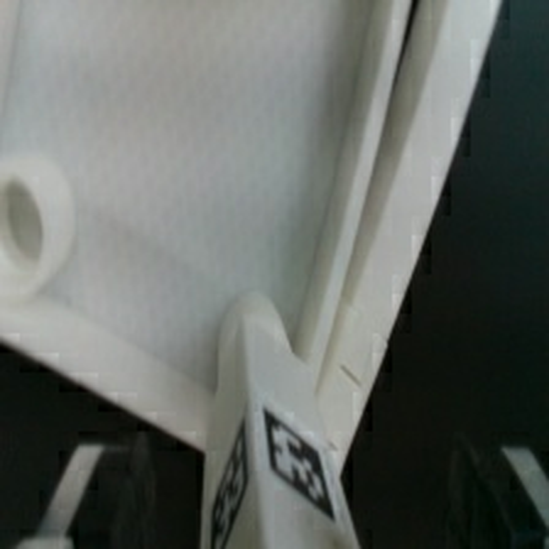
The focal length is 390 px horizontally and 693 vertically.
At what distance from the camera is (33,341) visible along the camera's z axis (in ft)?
0.517

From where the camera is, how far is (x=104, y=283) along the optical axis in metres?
0.178

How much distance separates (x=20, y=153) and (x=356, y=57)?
149 millimetres

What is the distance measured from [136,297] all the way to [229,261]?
4.4 cm

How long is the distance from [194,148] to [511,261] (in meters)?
0.168

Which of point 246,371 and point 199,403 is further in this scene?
point 199,403

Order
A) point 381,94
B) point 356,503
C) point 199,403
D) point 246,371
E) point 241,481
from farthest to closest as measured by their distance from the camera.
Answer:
point 356,503 → point 199,403 → point 381,94 → point 246,371 → point 241,481

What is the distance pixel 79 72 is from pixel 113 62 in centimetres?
1.4

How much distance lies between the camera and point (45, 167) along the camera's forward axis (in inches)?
6.31

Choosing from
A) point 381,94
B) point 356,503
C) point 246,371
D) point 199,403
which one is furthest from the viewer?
point 356,503

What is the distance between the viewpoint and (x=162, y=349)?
186 mm

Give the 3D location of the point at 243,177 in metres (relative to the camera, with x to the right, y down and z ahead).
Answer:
(-0.016, -0.024, 0.181)

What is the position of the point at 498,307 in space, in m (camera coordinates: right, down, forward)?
(0.120, 0.011, 0.211)

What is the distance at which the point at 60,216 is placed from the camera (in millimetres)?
162

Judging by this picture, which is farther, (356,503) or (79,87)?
(356,503)

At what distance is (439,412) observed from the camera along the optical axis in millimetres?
214

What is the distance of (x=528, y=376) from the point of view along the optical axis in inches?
8.64

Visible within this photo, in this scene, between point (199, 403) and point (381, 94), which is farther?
point (199, 403)

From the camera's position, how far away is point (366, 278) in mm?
168

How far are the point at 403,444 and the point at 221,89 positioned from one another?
5.61 inches

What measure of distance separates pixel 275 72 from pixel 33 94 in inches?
4.08

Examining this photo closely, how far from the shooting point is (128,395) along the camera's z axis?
6.39 inches

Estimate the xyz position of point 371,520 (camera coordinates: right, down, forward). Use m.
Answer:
(0.052, 0.079, 0.216)
